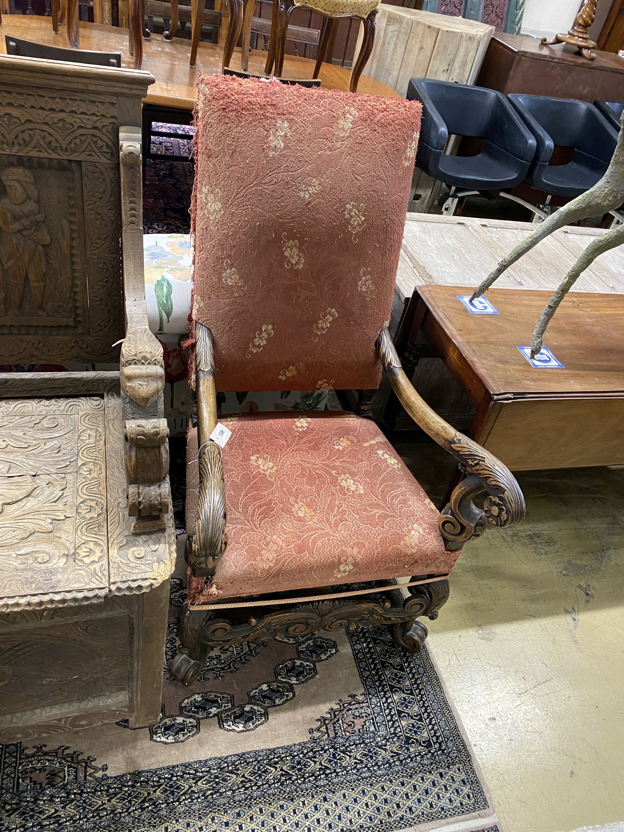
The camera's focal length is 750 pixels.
Input: Which is the more distant of the carved scrolled armrest at 207,463 and the point at 46,282?
A: the point at 46,282 B: the carved scrolled armrest at 207,463
Output: A
Input: From this vantage point, how far off is the red upholstered seat cushion?
A: 3.35 metres B: 1.57 metres
Output: B
Input: Tell me how far into the scene the point at 373,658 sits, measured from the camera.
A: 1.86 metres B: 2.84 metres
Output: A
